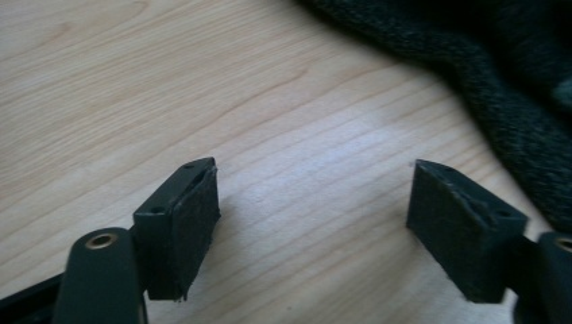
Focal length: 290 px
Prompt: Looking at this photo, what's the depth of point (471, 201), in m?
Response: 0.073 metres

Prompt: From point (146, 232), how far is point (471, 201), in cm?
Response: 7.8 centimetres

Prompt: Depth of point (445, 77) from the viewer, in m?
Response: 0.164 metres

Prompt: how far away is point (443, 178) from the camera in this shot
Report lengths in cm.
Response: 8.4 centimetres

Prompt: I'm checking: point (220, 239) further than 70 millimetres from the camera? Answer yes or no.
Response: Yes

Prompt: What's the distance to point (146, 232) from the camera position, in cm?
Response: 6.4 centimetres

